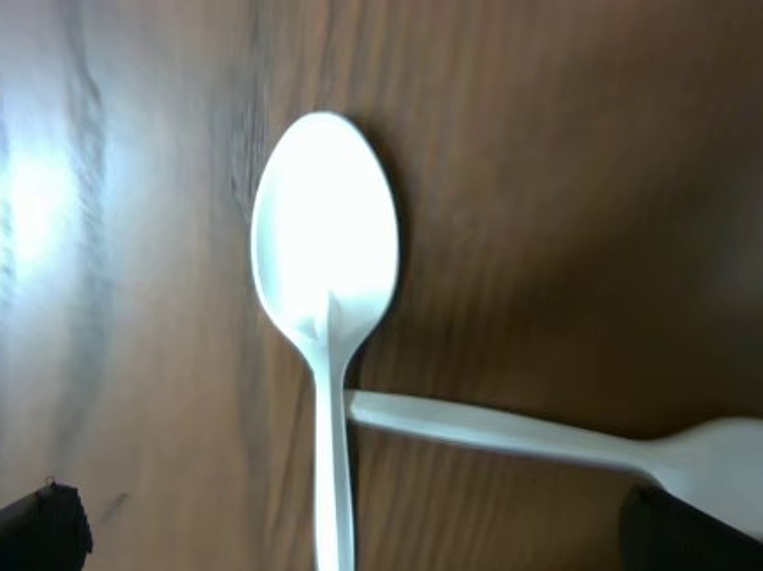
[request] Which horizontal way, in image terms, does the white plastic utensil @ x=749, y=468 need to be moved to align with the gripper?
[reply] left
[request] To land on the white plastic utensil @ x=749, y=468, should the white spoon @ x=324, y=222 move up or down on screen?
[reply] down
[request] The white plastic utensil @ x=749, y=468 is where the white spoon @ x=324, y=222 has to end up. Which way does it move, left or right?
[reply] right
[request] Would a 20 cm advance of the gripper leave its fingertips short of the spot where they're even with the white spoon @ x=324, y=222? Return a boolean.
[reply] False
